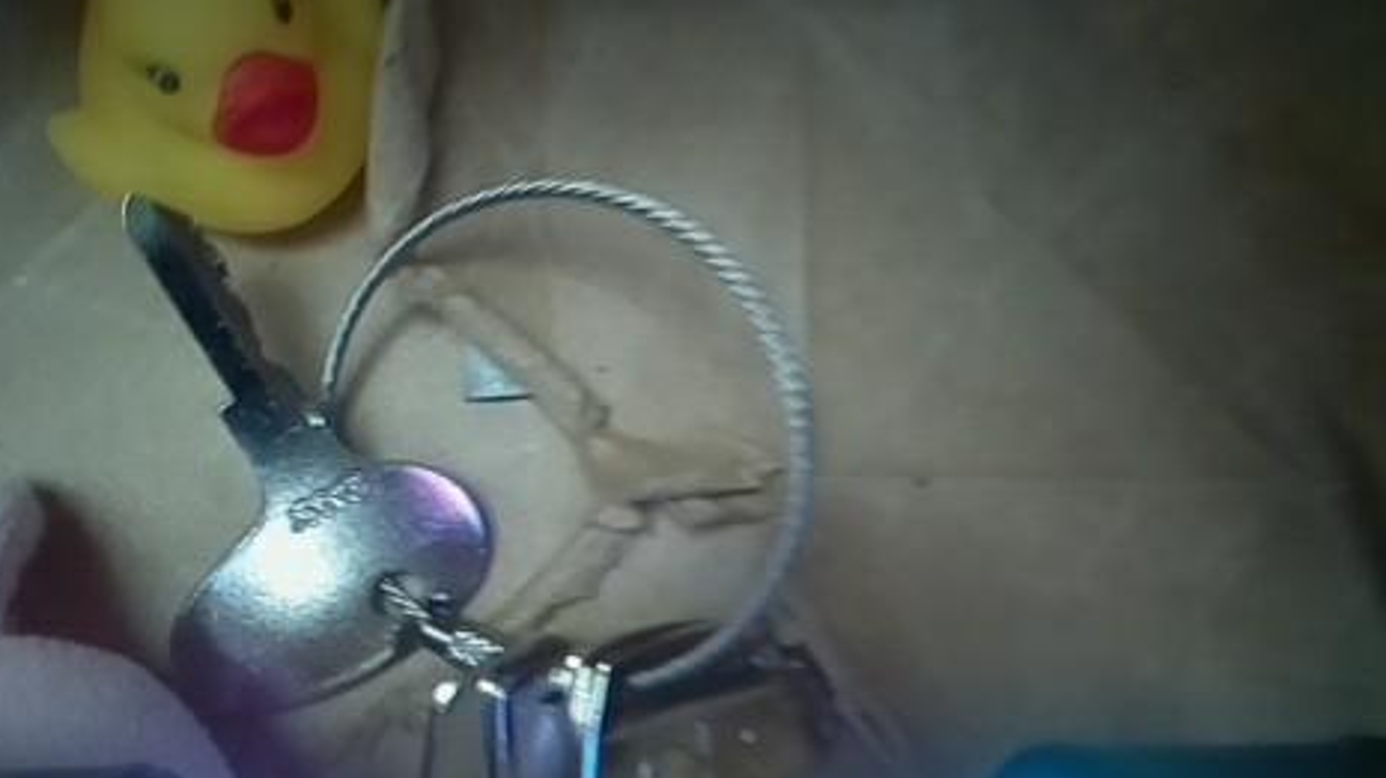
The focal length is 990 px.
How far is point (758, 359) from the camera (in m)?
0.109
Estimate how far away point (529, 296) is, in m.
0.109
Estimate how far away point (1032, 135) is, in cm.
11.0
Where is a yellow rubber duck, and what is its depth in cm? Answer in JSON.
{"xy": [228, 52], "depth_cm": 8.6}
